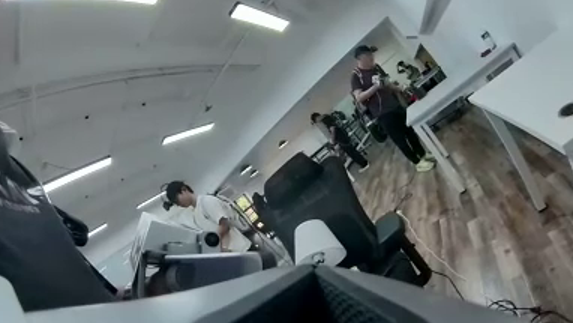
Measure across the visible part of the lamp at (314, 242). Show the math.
Real size: about 18.0 cm
Edge pixels: (294, 242), (339, 242)
Size in the image = 339 - 294 = 45 px
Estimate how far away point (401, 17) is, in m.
3.561
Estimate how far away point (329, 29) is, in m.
4.057
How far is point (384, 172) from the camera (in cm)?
373.1
